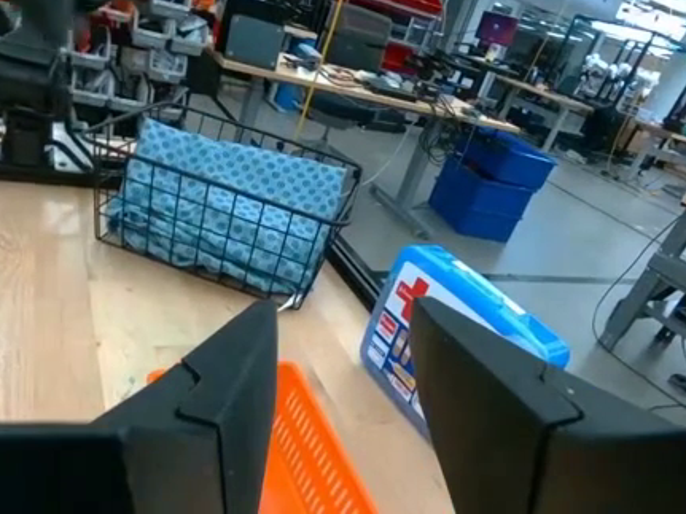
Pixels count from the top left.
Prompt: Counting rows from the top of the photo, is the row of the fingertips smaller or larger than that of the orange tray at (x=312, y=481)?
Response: Smaller.

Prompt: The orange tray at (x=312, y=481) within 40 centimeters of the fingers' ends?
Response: Yes.

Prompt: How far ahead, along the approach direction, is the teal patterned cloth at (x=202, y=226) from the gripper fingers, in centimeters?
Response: 40.8

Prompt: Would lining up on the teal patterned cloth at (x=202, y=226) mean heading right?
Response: No.

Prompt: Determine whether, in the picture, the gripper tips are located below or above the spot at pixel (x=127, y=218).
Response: Below.

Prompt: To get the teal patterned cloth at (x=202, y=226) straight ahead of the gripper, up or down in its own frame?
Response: down

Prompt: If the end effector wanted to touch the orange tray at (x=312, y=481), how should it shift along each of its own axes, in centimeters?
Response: right by 0.3, down by 22.3 and forward by 16.8

